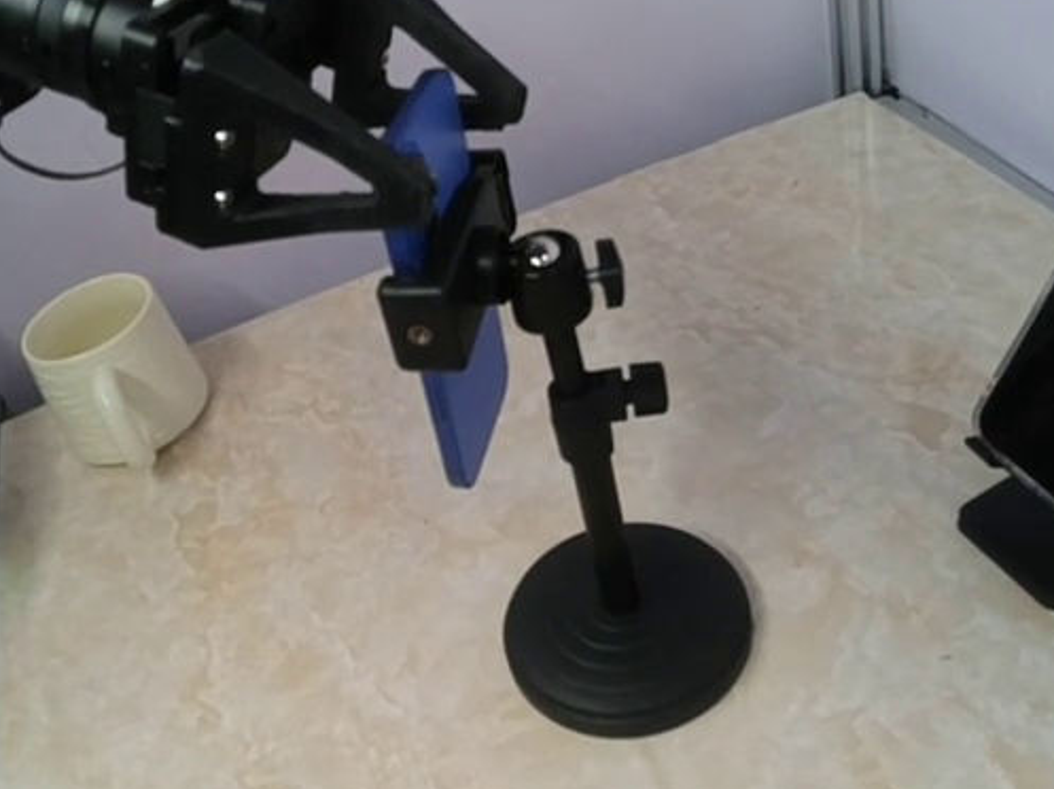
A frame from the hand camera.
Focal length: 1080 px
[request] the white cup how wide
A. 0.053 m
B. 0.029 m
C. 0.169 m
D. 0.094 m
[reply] D
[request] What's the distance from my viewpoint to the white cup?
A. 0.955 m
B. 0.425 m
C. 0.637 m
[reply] C
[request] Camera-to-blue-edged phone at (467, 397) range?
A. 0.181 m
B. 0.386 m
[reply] B
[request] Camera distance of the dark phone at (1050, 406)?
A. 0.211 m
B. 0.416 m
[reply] B
